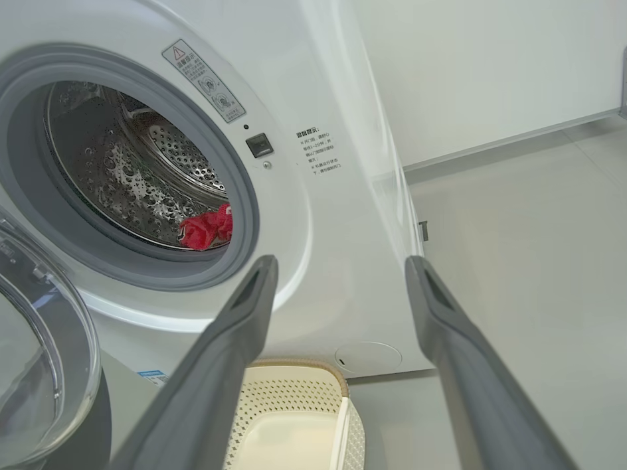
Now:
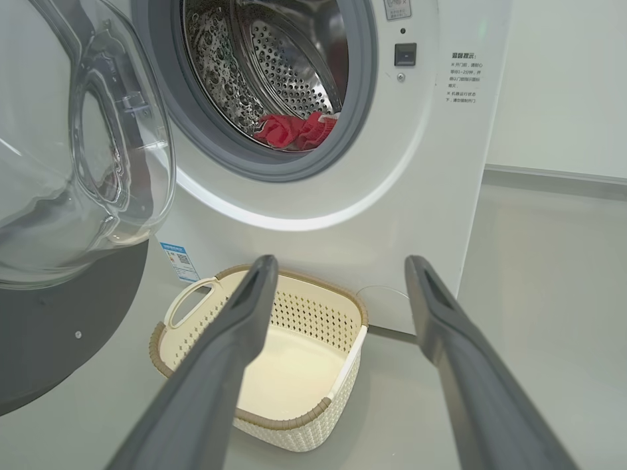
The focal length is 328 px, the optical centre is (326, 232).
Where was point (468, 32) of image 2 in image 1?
[299, 111]
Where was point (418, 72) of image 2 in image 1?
[279, 155]
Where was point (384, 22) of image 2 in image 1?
[225, 125]
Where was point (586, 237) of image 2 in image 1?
[543, 195]
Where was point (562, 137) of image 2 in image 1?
[482, 110]
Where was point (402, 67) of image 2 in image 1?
[263, 156]
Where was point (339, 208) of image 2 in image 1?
[278, 287]
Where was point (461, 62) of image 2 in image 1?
[309, 138]
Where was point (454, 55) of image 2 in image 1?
[299, 135]
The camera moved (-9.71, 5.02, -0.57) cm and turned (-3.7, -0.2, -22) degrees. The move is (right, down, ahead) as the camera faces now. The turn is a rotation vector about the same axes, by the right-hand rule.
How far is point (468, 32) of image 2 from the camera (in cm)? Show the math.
Match in image 1: (299, 111)
Lens distortion: small
Corrected for the turn = (299, 111) rotated by (3.7, 0.2, 22) degrees = (352, 86)
Shift in x = 352 - 468 = -116 px
Pixels from centre = 352 - 326 = 26 px
Depth = (focal length * move right - pixels from centre * move ahead) / shift = (328 * (-9.71) - 26 * (-0.57)) / (-116) = (-3184.88 - (-14.82)) / (-116) = -3170.06 / (-116) = 27.3 cm
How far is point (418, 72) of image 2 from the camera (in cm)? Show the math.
Match in image 1: (279, 155)
Lens distortion: small
Corrected for the turn = (279, 155) rotated by (3.7, 0.2, 22) degrees = (316, 121)
Shift in x = 316 - 418 = -102 px
Pixels from centre = 316 - 326 = -10 px
Depth = (focal length * move right - pixels from centre * move ahead) / shift = (328 * (-9.71) - (-10) * (-0.57)) / (-102) = (-3184.88 - 5.7) / (-102) = -3190.58 / (-102) = 31.3 cm
